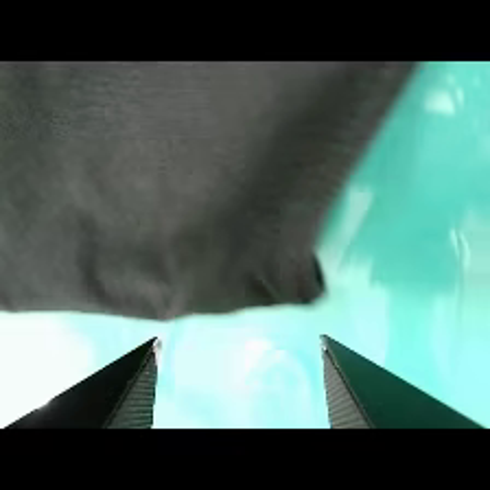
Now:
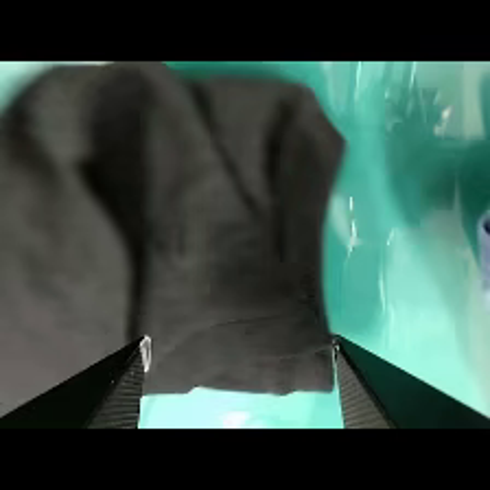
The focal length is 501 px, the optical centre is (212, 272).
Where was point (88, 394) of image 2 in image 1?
on the gripper
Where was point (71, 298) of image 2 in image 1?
out of view
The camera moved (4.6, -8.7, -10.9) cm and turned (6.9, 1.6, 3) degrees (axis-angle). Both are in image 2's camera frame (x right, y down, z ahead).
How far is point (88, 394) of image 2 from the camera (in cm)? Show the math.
Match in image 1: it moves with the camera, so can't triangulate
Estimated depth ≈ 12.2 cm
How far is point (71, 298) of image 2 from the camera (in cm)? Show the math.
Match in image 1: out of view, so can't triangulate
Estimated depth ≈ 24.0 cm
